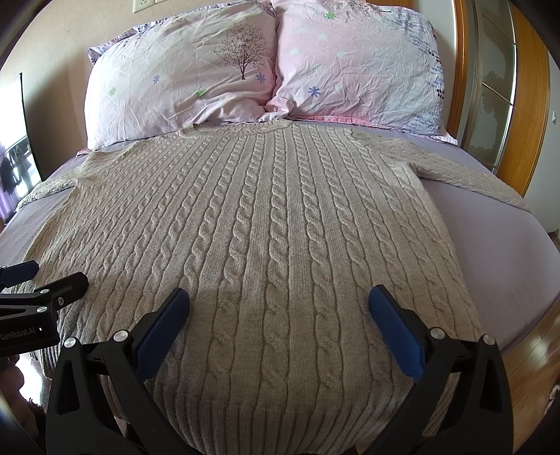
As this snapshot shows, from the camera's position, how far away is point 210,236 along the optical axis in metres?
0.15

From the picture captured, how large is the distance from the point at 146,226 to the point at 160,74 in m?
0.39

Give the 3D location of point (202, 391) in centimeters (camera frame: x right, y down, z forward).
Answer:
(-3.6, 7.7, 7.4)

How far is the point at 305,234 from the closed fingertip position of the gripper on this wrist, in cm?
4.3

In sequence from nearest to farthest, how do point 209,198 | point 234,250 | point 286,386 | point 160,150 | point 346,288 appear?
point 286,386 → point 346,288 → point 234,250 → point 209,198 → point 160,150

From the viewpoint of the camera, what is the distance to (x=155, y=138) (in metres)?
0.37

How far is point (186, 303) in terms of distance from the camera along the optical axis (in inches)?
4.09

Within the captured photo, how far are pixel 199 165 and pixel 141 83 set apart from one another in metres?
0.32

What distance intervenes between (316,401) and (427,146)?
1.546ft

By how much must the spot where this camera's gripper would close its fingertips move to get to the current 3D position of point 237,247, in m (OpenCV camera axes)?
(-0.029, -0.023, 0.015)

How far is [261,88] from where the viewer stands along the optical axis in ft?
1.31

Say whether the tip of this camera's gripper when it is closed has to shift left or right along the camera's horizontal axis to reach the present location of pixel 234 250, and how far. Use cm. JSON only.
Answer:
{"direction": "left", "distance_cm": 3.1}

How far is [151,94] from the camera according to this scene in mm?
338

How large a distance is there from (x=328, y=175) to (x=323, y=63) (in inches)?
11.79

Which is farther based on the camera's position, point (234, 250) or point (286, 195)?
point (286, 195)

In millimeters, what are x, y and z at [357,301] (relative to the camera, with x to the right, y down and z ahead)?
(44, 42, 111)

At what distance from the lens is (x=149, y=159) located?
0.28 metres

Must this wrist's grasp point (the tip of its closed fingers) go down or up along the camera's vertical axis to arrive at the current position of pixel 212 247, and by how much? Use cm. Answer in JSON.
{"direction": "up", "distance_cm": 2.2}

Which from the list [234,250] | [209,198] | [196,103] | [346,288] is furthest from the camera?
[196,103]

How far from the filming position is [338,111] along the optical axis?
1.351 ft

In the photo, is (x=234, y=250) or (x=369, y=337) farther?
(x=234, y=250)

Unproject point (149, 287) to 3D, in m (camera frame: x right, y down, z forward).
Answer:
(-0.083, 0.039, 0.116)

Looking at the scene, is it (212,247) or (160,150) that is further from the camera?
(160,150)

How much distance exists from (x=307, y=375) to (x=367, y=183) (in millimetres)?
187

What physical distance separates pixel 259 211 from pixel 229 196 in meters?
0.04

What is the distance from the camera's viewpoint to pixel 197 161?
0.26 m

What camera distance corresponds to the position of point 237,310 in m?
0.11
